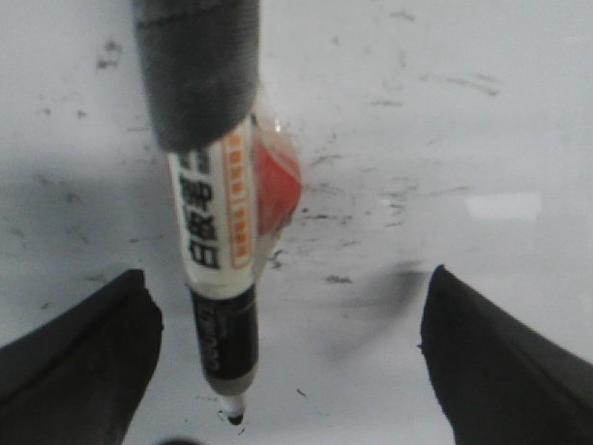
Operator: Roughly how far is point (x=5, y=79) from point (x=468, y=425) in the actual scene?
Robot: 11.8 cm
Operator: Quick check: how far is point (x=396, y=253) from point (x=340, y=362)?
Robot: 5.0 cm
Operator: Which one is closer to the lens, point (x=191, y=171) or point (x=340, y=362), in this image?
Robot: point (x=191, y=171)
